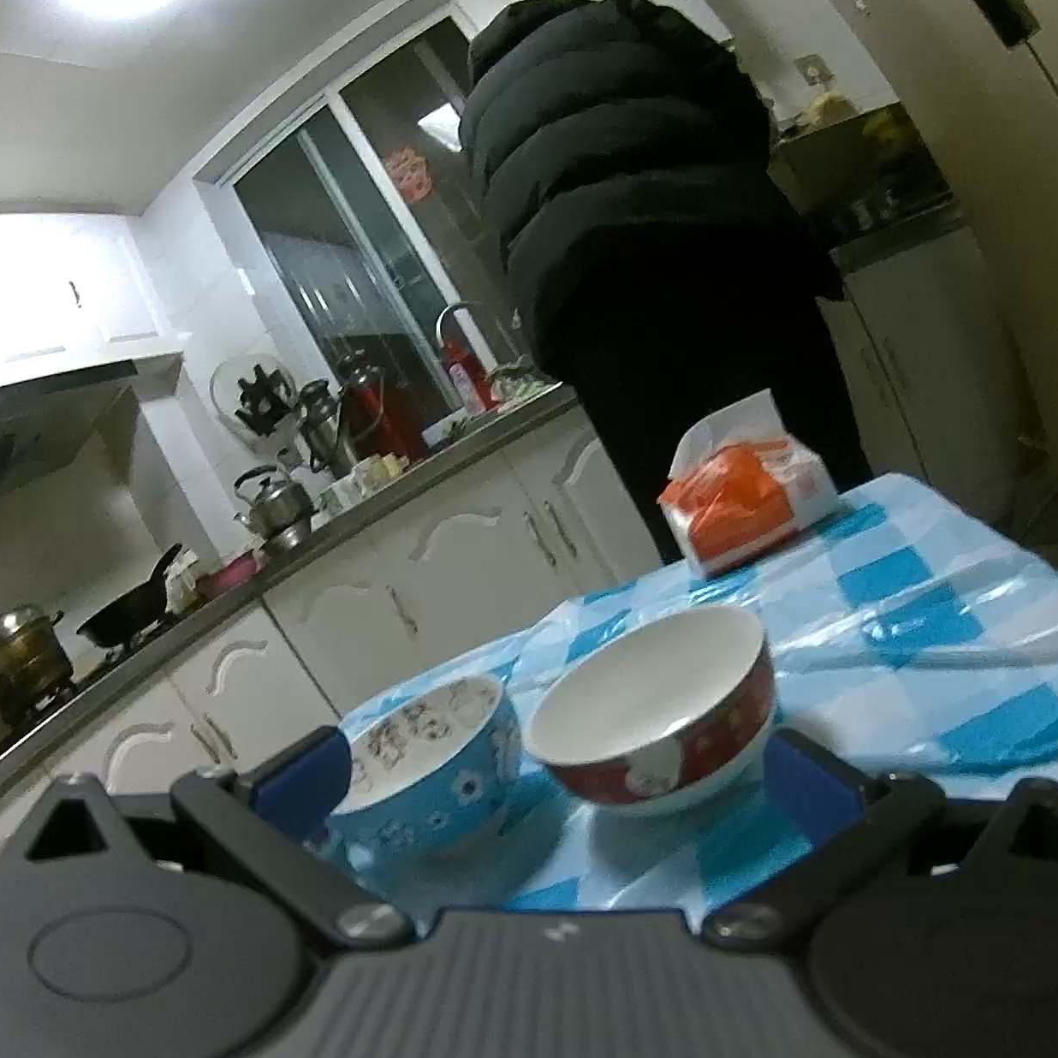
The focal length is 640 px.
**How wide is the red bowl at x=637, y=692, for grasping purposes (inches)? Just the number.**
3.5

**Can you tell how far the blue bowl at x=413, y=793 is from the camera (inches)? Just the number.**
9.9

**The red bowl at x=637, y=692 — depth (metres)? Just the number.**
0.274

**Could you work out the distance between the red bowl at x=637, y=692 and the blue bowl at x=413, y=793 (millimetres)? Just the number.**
105

